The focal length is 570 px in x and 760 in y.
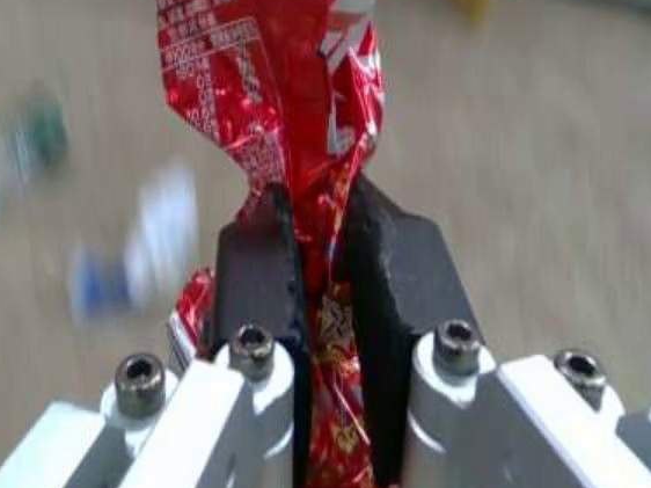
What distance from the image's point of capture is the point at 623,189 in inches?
41.84

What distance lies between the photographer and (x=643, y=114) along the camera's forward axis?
130.7 cm

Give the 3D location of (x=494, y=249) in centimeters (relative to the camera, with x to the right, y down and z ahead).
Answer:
(24.6, 0.6, 85.9)

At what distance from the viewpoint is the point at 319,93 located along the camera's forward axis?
0.116 meters

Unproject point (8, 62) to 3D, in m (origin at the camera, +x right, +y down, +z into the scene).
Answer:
(-0.519, -0.224, 0.876)

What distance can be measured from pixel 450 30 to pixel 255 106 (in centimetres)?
135.2

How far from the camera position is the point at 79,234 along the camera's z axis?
668mm

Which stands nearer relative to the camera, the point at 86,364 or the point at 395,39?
the point at 86,364

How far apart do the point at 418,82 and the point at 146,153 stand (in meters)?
0.591

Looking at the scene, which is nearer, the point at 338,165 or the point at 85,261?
the point at 338,165

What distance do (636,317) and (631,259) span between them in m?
0.118

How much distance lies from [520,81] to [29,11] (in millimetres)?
1018

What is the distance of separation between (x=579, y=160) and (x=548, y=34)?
1.699ft

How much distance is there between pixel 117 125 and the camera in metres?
0.829

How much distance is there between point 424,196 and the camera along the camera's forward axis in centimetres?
90.7

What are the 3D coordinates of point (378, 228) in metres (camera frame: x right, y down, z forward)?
(0.010, -0.002, 0.114)

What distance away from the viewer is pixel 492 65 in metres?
1.303

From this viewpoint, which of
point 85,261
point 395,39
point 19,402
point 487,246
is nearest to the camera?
point 19,402

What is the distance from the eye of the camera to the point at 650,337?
2.663 feet

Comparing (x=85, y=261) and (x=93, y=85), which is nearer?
(x=85, y=261)

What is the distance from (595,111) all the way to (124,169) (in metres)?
0.997

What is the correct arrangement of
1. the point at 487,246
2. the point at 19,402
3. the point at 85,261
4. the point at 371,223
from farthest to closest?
the point at 487,246
the point at 85,261
the point at 19,402
the point at 371,223

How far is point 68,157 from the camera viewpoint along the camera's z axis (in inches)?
29.73
